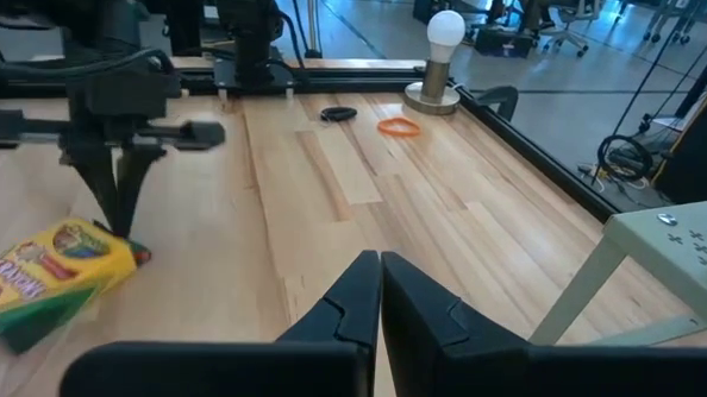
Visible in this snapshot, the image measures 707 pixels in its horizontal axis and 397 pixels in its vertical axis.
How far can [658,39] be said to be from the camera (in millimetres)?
4507

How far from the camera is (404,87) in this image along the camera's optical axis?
0.725 meters

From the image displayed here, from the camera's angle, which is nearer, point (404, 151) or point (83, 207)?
point (83, 207)

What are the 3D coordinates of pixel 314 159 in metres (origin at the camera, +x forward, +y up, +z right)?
(0.501, 0.050, -0.051)

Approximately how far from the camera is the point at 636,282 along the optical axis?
0.387 metres

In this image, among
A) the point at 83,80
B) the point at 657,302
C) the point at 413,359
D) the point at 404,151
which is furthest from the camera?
the point at 404,151

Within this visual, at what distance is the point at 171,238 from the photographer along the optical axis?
14.21 inches

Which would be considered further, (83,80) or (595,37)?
(595,37)

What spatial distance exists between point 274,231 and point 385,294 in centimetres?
31.1

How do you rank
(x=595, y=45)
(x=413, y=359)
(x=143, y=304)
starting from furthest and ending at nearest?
(x=595, y=45) > (x=143, y=304) > (x=413, y=359)

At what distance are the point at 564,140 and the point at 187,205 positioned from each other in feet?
9.119

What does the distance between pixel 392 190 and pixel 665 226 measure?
0.955 feet

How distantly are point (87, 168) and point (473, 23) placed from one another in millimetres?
4797

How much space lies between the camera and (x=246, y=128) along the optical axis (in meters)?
0.547

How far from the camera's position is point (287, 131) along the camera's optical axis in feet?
1.819

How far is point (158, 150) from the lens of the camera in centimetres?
32.3

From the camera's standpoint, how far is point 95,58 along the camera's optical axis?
282 millimetres

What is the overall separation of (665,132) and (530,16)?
7.192ft

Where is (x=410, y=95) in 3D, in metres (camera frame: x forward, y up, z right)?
(0.672, 0.179, 0.098)

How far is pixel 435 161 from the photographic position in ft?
1.762

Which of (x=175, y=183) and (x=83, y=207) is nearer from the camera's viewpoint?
(x=83, y=207)

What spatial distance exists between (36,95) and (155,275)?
42.3 centimetres

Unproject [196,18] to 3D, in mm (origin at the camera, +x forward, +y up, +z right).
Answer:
(973, 462, -401)
